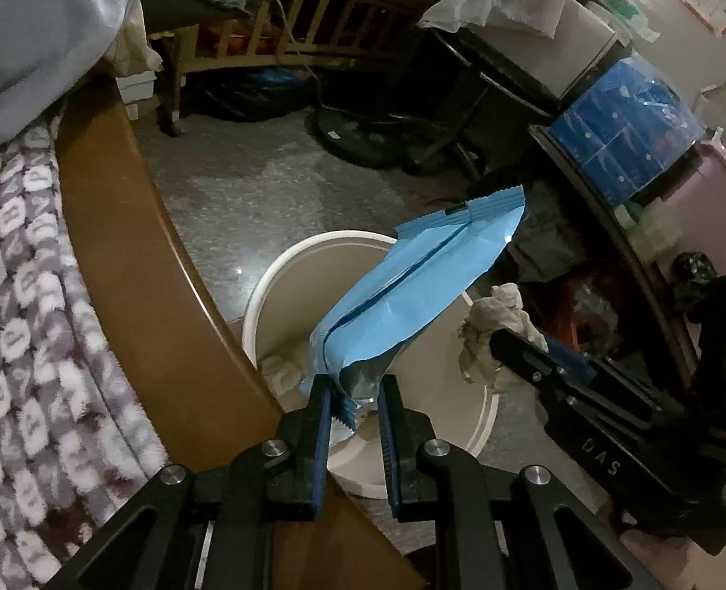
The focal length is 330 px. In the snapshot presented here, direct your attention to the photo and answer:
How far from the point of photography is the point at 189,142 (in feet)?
2.524

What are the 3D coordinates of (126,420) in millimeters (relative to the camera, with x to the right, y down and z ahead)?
(-102, 53, 109)

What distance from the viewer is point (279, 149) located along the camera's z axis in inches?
35.11

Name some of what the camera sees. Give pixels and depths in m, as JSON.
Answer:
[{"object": "cream bin", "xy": [316, 241], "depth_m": 0.316}, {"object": "wad", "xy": [494, 311], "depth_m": 0.175}, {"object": "blue snack wrapper", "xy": [424, 300], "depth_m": 0.118}]

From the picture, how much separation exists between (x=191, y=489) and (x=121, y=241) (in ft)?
0.540

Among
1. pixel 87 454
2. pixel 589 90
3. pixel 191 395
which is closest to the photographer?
pixel 87 454

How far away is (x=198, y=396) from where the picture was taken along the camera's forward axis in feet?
0.470

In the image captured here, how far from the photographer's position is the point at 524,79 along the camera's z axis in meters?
0.704

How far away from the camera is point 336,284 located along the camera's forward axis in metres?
0.397

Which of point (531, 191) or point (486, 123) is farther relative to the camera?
point (486, 123)

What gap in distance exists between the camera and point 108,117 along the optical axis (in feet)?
0.637

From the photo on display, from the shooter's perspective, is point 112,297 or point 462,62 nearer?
point 112,297

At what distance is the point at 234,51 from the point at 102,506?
0.982m

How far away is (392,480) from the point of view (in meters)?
0.071

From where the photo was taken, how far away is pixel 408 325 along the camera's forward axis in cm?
11.7

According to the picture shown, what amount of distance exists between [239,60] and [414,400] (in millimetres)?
928

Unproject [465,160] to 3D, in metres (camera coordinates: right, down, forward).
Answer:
(0.380, -0.497, 1.117)

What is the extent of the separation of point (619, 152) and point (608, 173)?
0.065 metres
